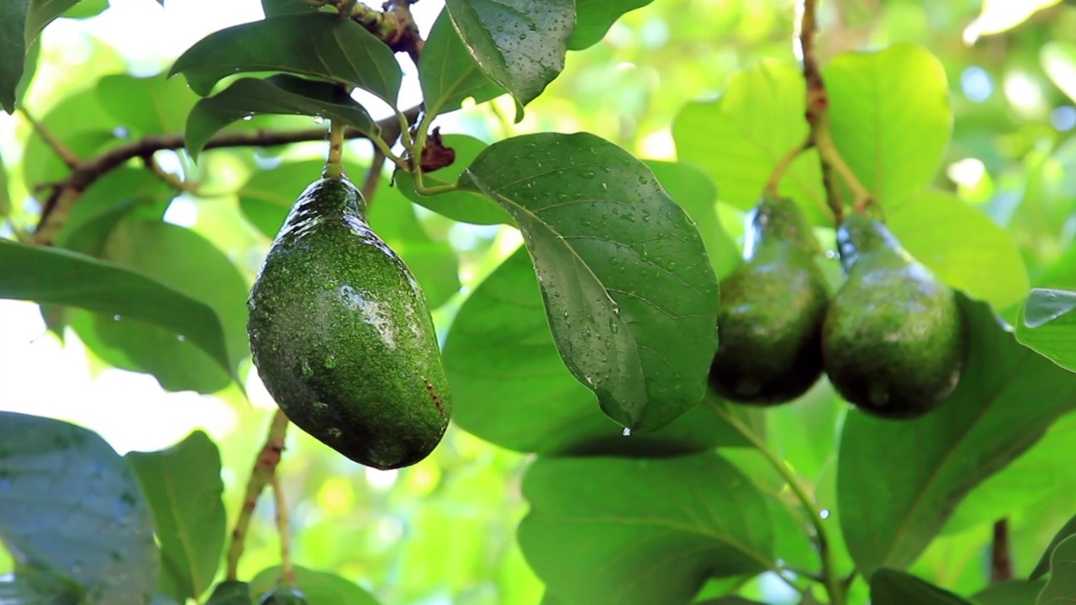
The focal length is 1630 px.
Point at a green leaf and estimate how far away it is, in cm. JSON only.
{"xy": [540, 381], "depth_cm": 77.9}
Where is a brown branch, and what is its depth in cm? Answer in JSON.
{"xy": [176, 142], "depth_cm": 84.2}
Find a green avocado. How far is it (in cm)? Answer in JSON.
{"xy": [348, 334], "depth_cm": 59.2}
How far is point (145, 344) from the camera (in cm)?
86.3
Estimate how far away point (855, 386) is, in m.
0.757
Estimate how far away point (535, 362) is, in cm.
77.6
